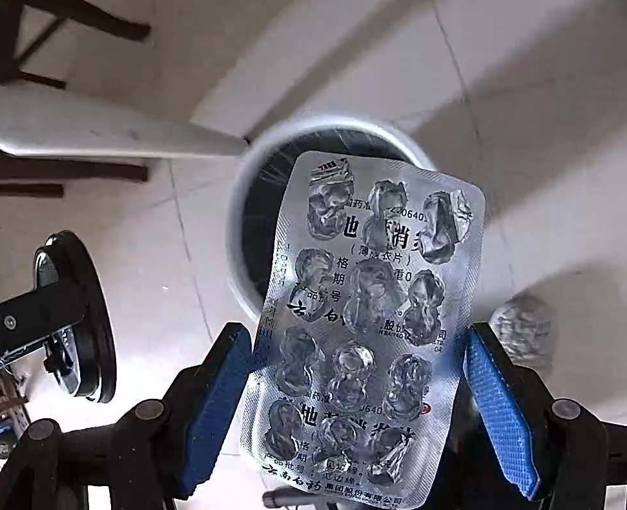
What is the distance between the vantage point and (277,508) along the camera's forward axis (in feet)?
2.615

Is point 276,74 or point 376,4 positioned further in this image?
point 276,74

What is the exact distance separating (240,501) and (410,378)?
0.986 m

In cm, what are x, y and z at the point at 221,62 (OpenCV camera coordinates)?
(-19.4, -38.1, 72.0)

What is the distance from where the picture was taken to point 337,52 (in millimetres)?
626

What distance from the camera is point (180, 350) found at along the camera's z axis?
0.847m

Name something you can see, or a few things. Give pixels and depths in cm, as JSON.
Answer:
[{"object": "blister pack", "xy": [366, 325], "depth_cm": 10.5}]

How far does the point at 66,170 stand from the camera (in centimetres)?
62.7

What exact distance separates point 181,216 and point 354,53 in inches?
18.43

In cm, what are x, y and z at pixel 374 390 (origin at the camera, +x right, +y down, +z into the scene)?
(1.6, 3.7, 10.3)

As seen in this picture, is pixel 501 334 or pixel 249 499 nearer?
pixel 501 334

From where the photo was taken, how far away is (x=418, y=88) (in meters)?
0.583

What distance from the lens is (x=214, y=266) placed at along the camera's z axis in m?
0.777

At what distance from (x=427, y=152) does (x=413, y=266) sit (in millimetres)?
535

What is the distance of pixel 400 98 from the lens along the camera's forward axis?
0.596 metres

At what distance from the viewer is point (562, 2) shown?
461mm

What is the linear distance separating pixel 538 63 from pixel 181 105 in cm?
69.1

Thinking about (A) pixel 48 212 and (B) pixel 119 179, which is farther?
(A) pixel 48 212
